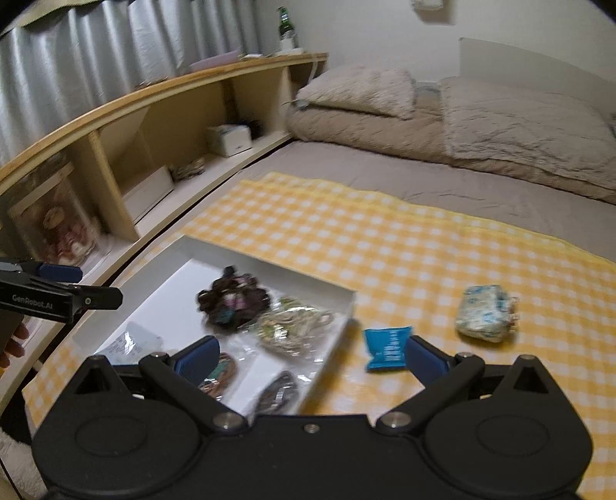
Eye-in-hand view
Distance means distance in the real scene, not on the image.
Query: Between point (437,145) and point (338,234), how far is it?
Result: 0.467 metres
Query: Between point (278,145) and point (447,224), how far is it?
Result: 0.652 metres
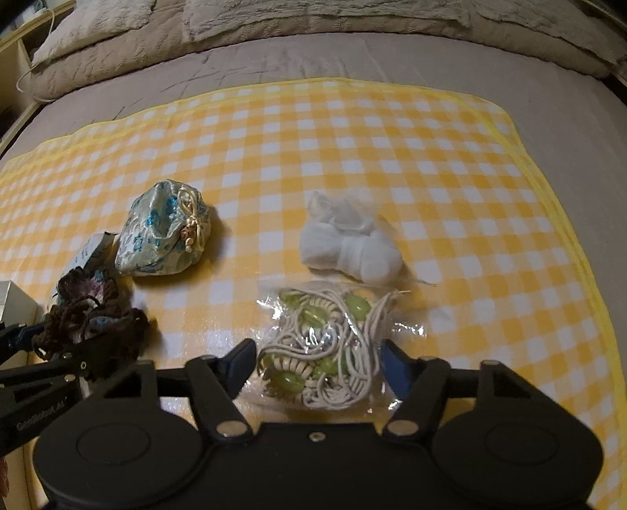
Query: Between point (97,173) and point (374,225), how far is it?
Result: 0.363 metres
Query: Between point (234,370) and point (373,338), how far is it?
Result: 0.067 metres
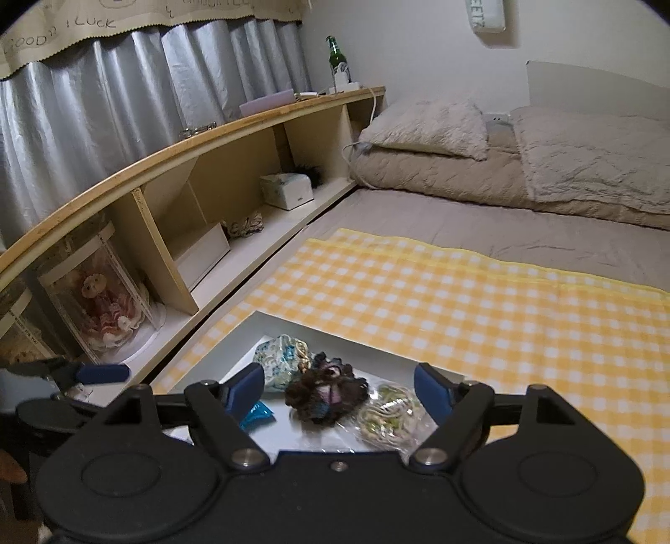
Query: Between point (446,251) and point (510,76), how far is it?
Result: 0.802 metres
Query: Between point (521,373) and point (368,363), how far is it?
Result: 0.208 metres
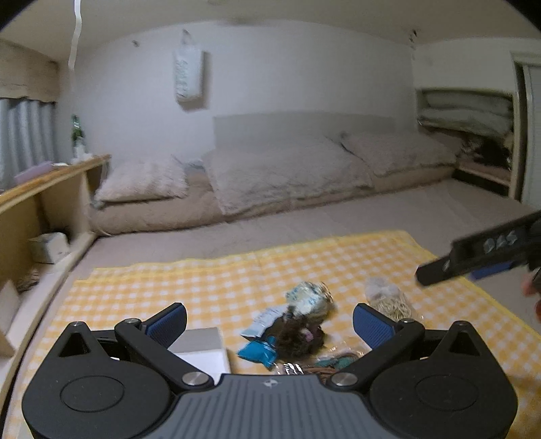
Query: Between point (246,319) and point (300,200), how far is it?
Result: 0.651 metres
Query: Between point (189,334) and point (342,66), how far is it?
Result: 1.556 metres
